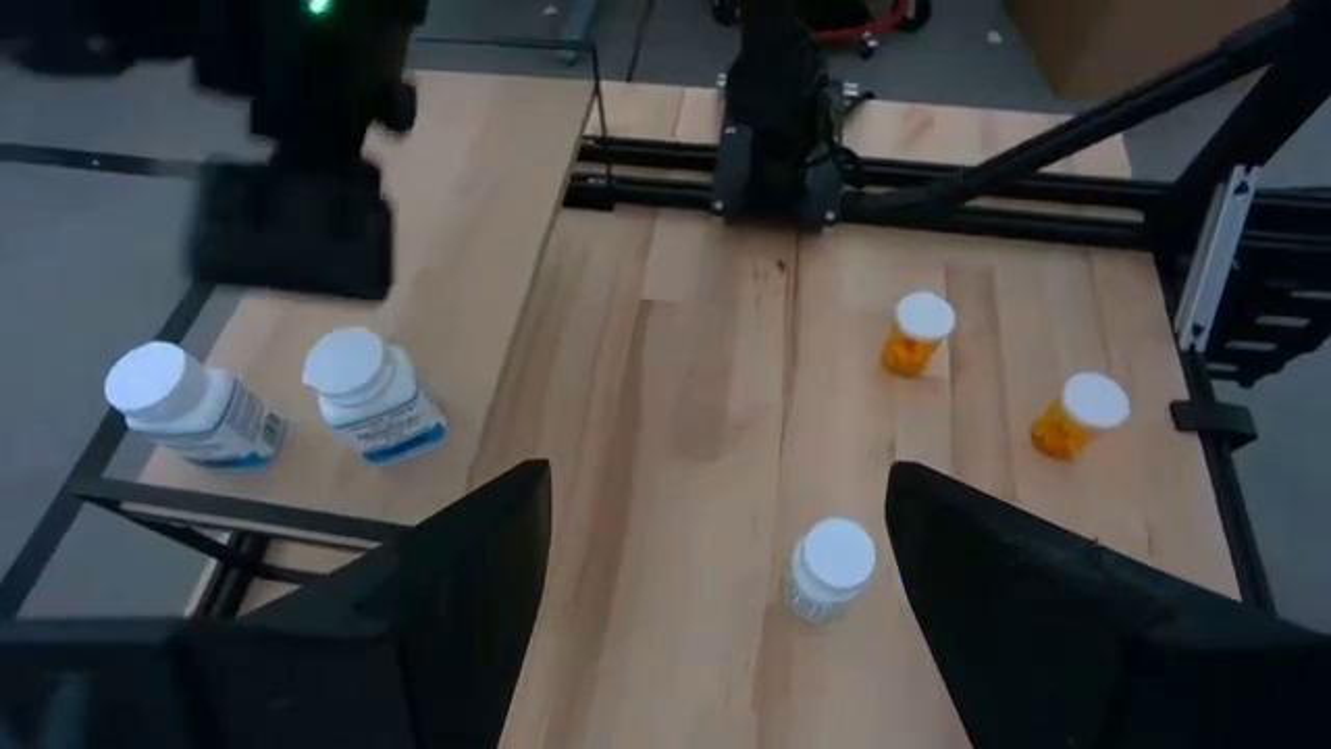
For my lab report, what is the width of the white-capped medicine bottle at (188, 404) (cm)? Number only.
5.0
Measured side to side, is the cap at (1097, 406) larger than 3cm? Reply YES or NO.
YES.
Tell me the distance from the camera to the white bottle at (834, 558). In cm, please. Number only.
41.1
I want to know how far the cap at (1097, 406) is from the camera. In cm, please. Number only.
48.8
